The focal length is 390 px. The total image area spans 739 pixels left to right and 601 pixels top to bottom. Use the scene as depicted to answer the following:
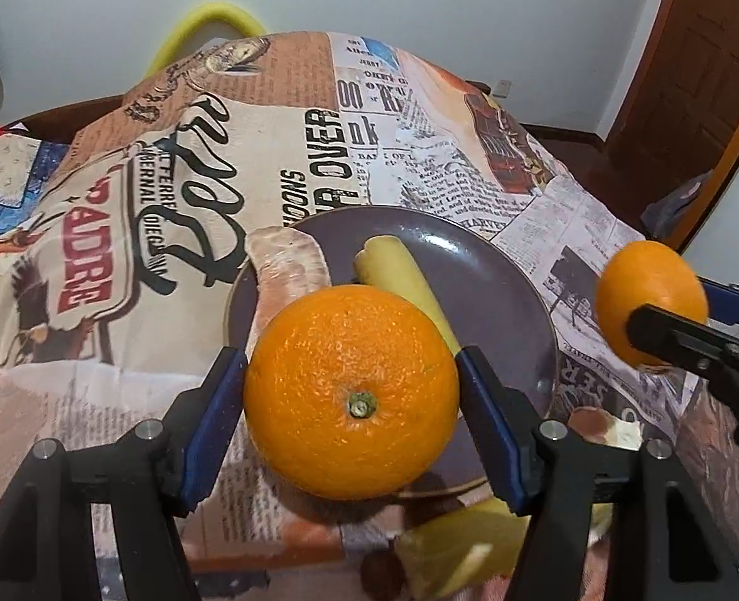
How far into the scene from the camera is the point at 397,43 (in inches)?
48.91

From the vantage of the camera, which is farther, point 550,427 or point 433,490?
point 433,490

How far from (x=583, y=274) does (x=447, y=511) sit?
0.753 feet

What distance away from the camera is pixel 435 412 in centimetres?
10.0

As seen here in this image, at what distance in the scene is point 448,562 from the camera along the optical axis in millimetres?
120

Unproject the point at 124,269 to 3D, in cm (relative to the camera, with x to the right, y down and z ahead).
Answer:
(-16.2, -1.6, 21.9)

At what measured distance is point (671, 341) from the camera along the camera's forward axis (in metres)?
0.113

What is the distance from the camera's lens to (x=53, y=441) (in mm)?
62

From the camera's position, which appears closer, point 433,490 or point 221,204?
point 433,490

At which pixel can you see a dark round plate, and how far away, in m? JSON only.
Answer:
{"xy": [503, 302], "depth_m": 0.246}

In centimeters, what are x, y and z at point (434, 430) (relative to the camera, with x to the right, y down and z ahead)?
(1.8, 3.6, 10.0)

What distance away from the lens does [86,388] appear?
0.153m

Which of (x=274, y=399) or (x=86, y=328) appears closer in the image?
(x=274, y=399)

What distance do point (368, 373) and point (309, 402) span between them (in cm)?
1.6

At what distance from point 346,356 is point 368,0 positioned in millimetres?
1442

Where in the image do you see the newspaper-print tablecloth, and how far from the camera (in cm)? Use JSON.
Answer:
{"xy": [102, 226], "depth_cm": 22.4}

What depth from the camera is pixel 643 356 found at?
13.1cm

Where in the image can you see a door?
[729,6]

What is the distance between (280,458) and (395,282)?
130 millimetres

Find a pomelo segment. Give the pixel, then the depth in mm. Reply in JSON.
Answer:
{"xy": [290, 264], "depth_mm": 212}

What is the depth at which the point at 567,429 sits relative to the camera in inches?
3.05
